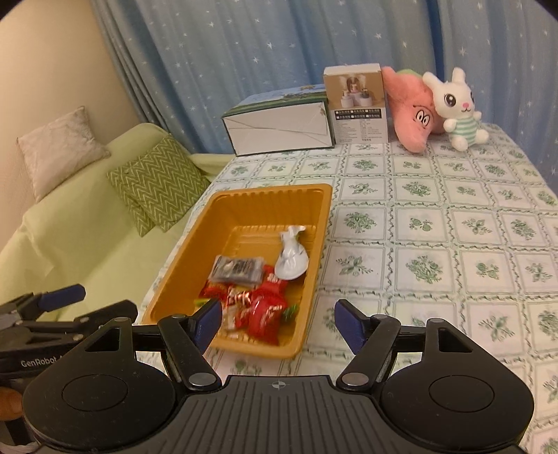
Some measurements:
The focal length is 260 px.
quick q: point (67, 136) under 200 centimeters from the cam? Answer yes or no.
yes
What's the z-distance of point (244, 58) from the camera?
84.7 centimeters
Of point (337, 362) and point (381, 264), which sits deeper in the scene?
point (381, 264)
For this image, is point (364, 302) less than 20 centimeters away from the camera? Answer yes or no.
no
